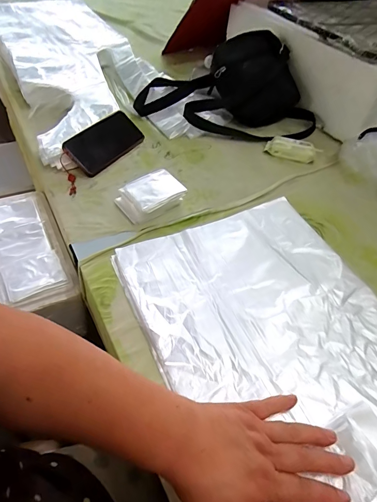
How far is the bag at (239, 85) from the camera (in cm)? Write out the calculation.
Edge pixels: (136, 112), (313, 113)
Real size parallel to the image plane ~ 37.5 cm
Size in pixels = sqrt((313 - 136)**2 + (113 - 112)**2) = 177 px
Focal length ~ 350 px
Distance from the camera = focal length * real size / size in pixels = 350 * 37.5 / 177 = 74.2 cm
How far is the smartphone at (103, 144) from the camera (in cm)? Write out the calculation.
Edge pixels: (74, 162), (132, 121)
Real size parallel to the image plane ~ 13.7 cm
Size in pixels = sqrt((132 - 74)**2 + (162 - 121)**2) = 71 px
Distance from the camera = focal length * real size / size in pixels = 350 * 13.7 / 71 = 67.5 cm
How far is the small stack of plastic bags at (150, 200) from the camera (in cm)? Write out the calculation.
Edge pixels: (121, 211), (179, 181)
Real size parallel to the image plane ~ 10.7 cm
Size in pixels = sqrt((179 - 121)**2 + (211 - 181)**2) = 65 px
Distance from the camera = focal length * real size / size in pixels = 350 * 10.7 / 65 = 57.6 cm
